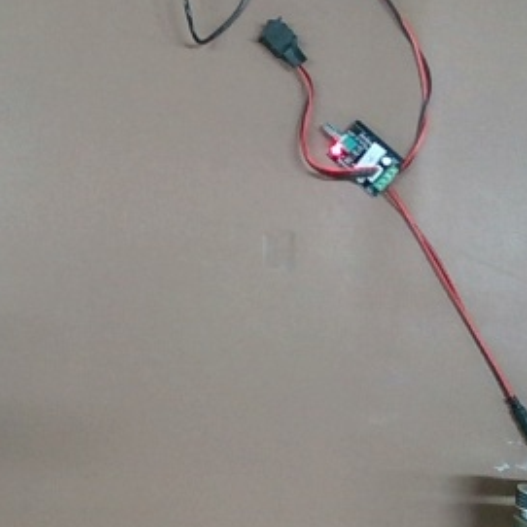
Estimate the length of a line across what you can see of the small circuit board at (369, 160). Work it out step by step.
Actual size ≈ 6.0 cm
Edges: (334, 127), (392, 182)
Apparent size = √((392 − 334)² + (182 − 127)²) = 80 px
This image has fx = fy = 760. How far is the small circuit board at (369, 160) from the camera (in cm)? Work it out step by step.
Distance from the camera = focal length × actual size ÷ apparent size = 760 × 6.0 ÷ 80 = 57.0 cm
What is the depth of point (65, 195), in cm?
56.3
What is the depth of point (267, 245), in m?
0.574
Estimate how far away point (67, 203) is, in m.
0.563
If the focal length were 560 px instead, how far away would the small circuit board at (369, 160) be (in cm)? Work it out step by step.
Distance from the camera = focal length × actual size ÷ apparent size = 560 × 6.0 ÷ 80 = 42.0 cm
